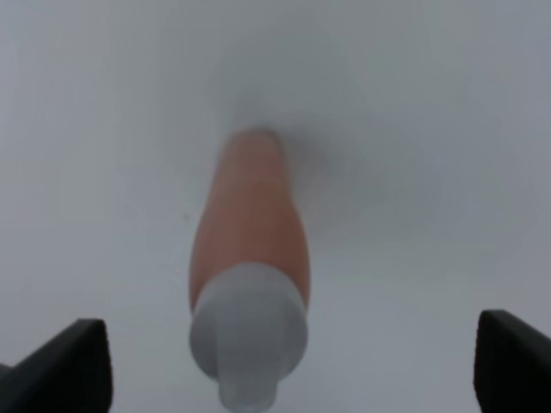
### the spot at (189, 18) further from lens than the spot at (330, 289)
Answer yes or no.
No

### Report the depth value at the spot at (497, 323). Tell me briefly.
That's 10.8 cm.

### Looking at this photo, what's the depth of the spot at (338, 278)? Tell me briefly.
Roughly 25.4 cm.

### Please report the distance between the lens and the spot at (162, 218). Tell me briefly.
It's 23.3 cm away.

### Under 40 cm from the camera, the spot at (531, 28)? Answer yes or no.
Yes

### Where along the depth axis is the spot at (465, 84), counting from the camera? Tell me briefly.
23.0 cm, roughly.

